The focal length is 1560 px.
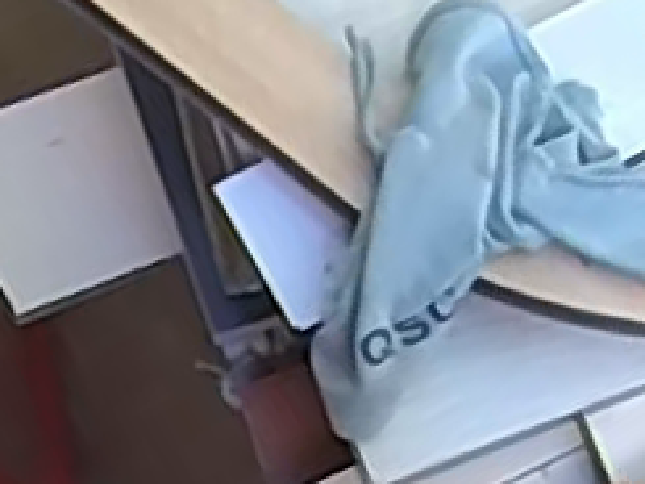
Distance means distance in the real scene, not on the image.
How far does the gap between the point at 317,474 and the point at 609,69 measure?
0.674 ft

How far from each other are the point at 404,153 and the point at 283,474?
14.6 cm

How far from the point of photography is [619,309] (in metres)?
0.59

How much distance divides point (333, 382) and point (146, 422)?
0.75 metres

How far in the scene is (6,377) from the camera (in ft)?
4.28

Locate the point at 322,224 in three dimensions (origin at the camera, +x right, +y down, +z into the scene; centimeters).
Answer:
(0.0, -0.7, 61.0)

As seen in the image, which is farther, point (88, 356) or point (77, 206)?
point (88, 356)

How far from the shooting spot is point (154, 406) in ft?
4.30

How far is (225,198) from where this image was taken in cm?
61.8

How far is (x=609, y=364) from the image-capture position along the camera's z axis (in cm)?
61.1

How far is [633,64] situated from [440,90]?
9.7 centimetres

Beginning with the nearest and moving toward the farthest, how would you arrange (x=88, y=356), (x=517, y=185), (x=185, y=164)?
1. (x=517, y=185)
2. (x=185, y=164)
3. (x=88, y=356)

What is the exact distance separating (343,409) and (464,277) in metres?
0.07

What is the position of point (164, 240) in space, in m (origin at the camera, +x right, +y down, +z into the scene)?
(-0.071, -0.001, 0.700)

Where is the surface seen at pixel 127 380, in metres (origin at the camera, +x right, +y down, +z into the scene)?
(-0.163, 0.116, 1.309)

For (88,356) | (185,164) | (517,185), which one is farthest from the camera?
(88,356)

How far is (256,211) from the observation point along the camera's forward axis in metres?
0.61

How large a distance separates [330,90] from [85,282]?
0.519ft

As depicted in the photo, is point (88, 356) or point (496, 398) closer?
point (496, 398)

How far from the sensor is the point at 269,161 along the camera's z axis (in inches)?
24.32

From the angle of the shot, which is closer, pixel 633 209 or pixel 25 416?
pixel 633 209

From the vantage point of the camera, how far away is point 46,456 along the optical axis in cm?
131.8

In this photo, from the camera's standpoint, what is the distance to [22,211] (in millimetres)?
701
